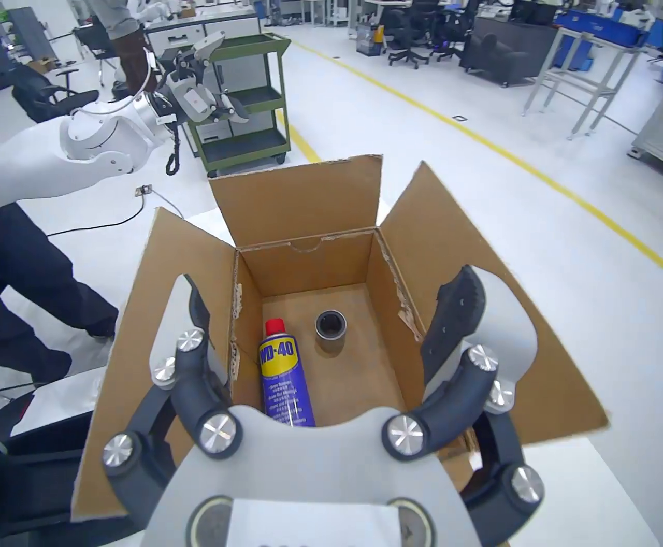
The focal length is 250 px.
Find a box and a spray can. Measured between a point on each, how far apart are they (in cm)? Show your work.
Box: pixel (312, 249), depth ≈ 41.2 cm
Spray can: pixel (284, 382), depth ≈ 35.5 cm
Difference in the image plane ≈ 19.7 cm
Depth difference = 41.2 - 35.5 = 5.7 cm
Distance = √(difference in the image plane² + depth difference²) = √(19.7² + 5.7²) = 20.5 cm
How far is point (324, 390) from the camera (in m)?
0.401
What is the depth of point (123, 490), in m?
0.070
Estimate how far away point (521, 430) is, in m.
0.175
